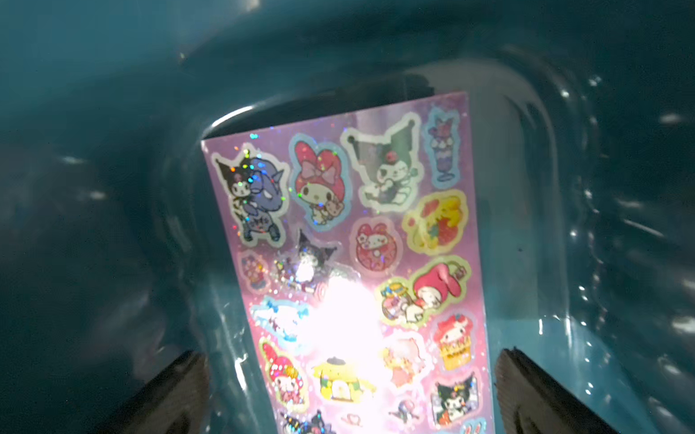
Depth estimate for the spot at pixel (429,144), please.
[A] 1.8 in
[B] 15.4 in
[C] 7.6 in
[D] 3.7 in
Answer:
[D]
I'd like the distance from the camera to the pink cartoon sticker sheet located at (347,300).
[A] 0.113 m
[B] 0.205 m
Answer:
[A]
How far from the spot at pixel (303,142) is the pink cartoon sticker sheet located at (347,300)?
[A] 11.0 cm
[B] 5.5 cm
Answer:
[B]
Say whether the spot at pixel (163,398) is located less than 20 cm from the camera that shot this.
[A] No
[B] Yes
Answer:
[B]
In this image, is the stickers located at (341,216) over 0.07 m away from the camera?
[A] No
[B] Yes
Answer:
[B]
